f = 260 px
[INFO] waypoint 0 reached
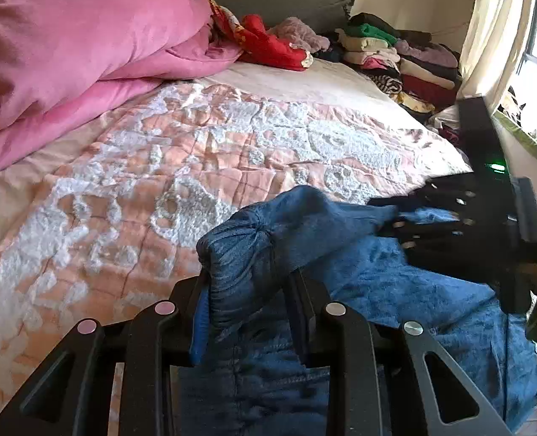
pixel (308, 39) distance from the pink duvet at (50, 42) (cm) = 159
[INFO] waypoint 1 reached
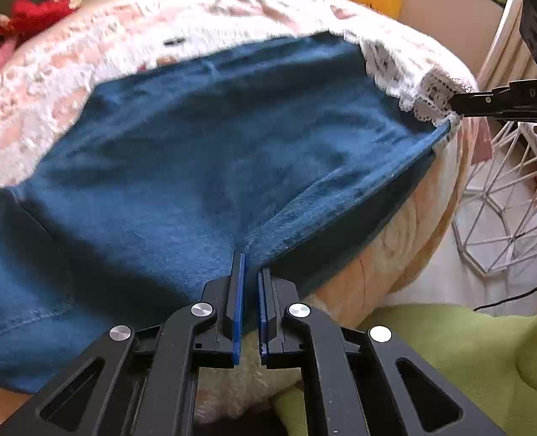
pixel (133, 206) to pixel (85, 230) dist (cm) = 3
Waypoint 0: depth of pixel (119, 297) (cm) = 17
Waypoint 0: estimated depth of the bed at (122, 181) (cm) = 23
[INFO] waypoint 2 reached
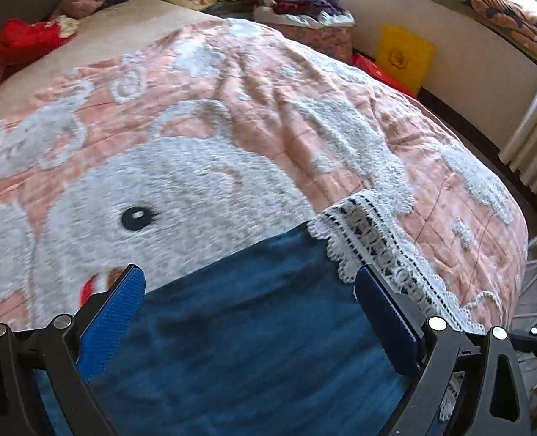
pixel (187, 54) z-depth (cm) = 38
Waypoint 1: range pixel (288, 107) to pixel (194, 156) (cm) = 8
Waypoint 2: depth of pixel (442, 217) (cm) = 22
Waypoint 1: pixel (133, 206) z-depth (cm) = 13
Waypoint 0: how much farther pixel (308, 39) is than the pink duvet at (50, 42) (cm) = 119
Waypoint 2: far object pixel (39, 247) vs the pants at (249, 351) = pixel (39, 247)
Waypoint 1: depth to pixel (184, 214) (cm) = 14
